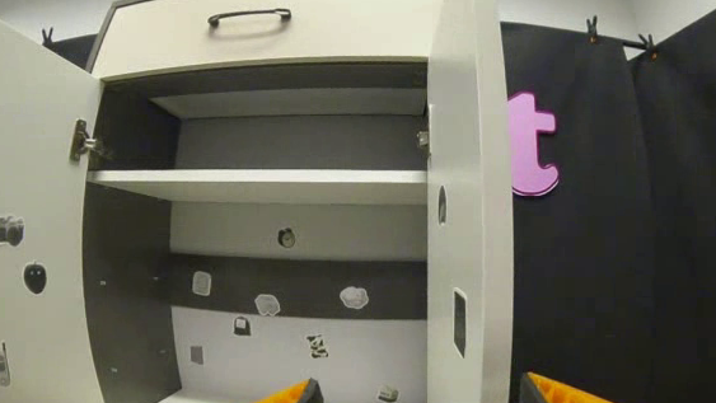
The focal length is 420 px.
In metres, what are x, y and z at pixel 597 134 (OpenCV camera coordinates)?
(0.262, -0.085, 0.389)

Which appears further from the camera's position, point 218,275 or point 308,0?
point 218,275

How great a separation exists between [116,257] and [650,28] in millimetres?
1087

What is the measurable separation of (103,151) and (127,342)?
0.16m

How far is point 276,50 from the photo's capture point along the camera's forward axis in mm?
206

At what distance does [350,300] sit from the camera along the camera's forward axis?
31.5 centimetres

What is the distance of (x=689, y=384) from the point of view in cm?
28.7

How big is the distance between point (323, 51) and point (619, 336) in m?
0.42

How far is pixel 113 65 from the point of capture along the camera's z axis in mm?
221

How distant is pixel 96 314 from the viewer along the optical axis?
9.34 inches

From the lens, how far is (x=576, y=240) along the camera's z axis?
0.37 meters

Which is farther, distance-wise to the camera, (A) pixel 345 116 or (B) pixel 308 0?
(A) pixel 345 116

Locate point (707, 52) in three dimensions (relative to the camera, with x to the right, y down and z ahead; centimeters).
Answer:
(38.3, -19.2, 30.0)

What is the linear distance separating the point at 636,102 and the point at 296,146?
0.39 meters

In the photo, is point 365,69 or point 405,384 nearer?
point 365,69

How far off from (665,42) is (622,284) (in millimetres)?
343

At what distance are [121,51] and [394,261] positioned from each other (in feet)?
0.88

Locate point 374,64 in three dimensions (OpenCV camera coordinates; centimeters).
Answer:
(0.7, -8.3, 20.5)

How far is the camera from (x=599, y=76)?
39.8cm

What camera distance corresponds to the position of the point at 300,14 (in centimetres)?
20.9

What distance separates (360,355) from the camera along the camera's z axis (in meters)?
0.31
